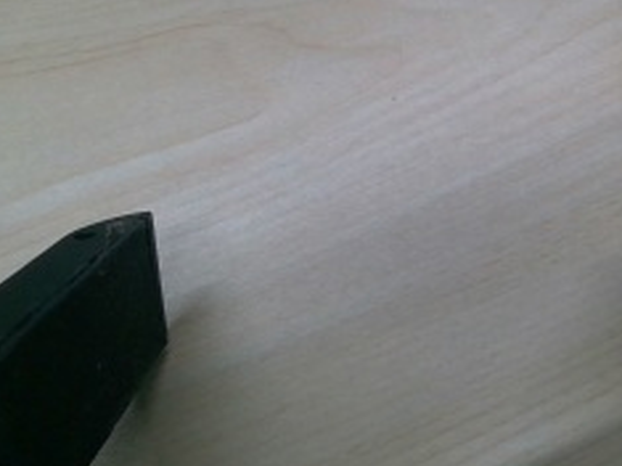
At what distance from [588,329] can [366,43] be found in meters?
0.076

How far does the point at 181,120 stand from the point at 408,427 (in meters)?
0.075

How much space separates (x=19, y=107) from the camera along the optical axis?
0.420ft

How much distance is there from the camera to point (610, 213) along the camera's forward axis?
0.342 feet

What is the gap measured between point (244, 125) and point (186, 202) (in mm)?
20

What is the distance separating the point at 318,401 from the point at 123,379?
0.032m

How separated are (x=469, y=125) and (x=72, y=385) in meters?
0.084

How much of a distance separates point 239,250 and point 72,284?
0.040 meters

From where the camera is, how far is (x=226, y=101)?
4.86 inches

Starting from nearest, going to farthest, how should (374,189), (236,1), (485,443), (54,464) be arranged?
(54,464), (485,443), (374,189), (236,1)

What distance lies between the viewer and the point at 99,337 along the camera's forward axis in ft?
0.252

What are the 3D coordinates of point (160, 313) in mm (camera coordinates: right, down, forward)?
(-24, 13, 97)

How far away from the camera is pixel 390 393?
0.096m

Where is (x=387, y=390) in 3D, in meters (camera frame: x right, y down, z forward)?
(0.013, 0.026, 0.096)

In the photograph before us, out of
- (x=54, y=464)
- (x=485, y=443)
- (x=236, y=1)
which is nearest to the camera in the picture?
(x=54, y=464)

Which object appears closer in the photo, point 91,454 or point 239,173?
point 91,454

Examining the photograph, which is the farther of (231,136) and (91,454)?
(231,136)

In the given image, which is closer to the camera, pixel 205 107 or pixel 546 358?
pixel 546 358

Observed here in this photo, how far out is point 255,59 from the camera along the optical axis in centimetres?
12.7

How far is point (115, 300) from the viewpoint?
0.080 metres

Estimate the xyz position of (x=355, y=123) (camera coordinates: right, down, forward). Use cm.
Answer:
(1.0, -2.3, 11.8)

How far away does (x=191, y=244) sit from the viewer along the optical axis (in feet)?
0.364

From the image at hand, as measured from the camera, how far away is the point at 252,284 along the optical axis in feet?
0.349
